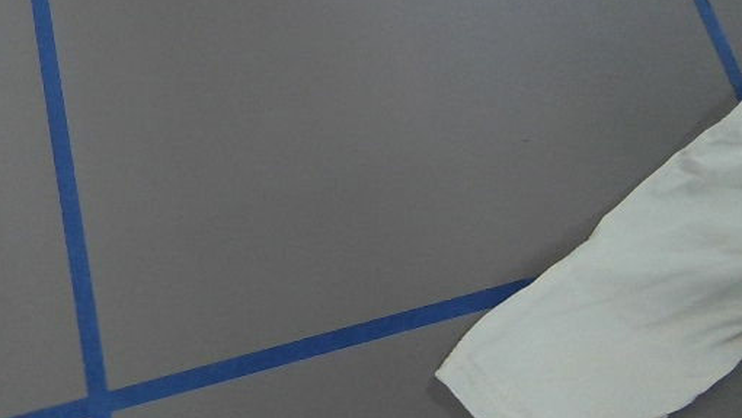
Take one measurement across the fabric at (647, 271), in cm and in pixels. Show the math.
Real span ≈ 10.1 cm
Opposite edges: (603, 219), (730, 369)
Span in pixels = √((730 - 603)² + (369 - 219)²) = 197 px
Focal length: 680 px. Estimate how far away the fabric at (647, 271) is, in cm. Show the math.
Distance from the camera = focal length · real span / span in pixels = 680 · 10.1 / 197 = 34.9 cm
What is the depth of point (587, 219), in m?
0.382
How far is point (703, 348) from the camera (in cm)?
36.0
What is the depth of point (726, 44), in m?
0.421
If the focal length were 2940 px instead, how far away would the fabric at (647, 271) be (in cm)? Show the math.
Distance from the camera = focal length · real span / span in pixels = 2940 · 10.1 / 197 = 150.7 cm
